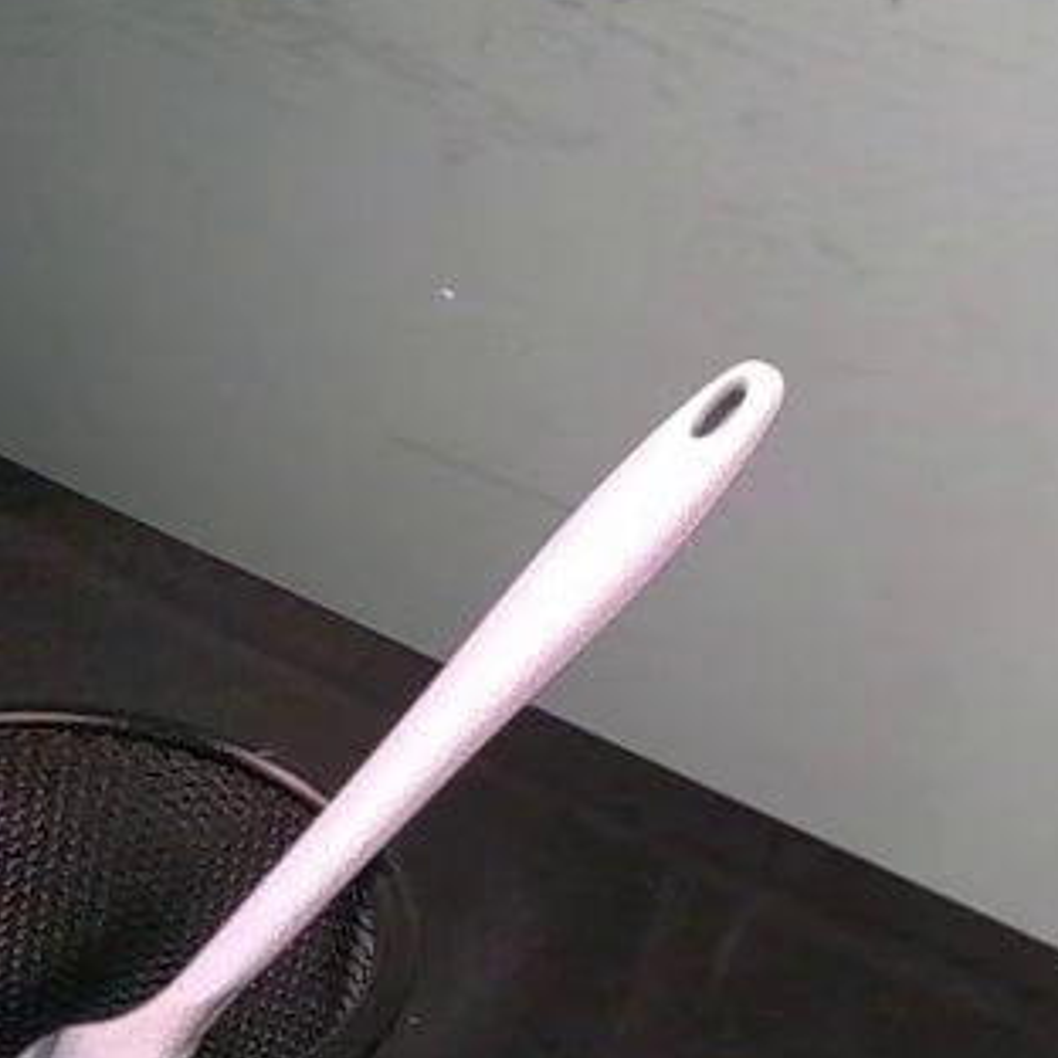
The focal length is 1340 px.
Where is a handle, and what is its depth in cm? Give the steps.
Pixel: (659, 493)
Edges: (180, 1009), (777, 370)
Size in the image = √((777 - 180)² + (1009 - 370)²) = 874 px
Physical size ≈ 13.1 cm
Distance from the camera = focal length · physical size / size in the image = 1340 · 13.1 / 874 = 20.1 cm
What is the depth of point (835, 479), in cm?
71.3
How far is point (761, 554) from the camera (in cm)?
74.2
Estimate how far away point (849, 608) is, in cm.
73.8
